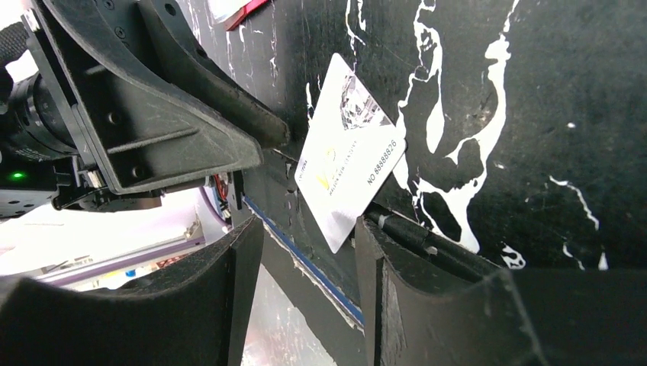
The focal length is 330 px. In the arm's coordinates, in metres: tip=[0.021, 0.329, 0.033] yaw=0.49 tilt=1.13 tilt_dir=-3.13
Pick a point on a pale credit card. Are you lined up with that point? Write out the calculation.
Pale credit card: at (353, 148)
Where the gripper would land if it went straight down: (344, 214)
Gap right in the picture: about 0.005 m
Gap up in the picture: about 0.035 m
Picture right, in the arm's axes = (cos(yaw), sin(yaw)) = (cos(0.49), sin(0.49)) = (0.882, 0.471)
Picture up, in the arm's axes = (-sin(yaw), cos(yaw)) = (-0.471, 0.882)
Move = gap right * picture right + gap up * picture up = 0.005 * (0.882, 0.471) + 0.035 * (-0.471, 0.882) = (-0.012, 0.033) m
Goal = tip + move = (0.021, 0.329) + (-0.012, 0.033) = (0.009, 0.362) m
Length of the move = sqrt((-0.012)^2 + 0.033^2) = 0.035 m
Lined up (within 0.02 m)? 0.035 >= 0.02, so no
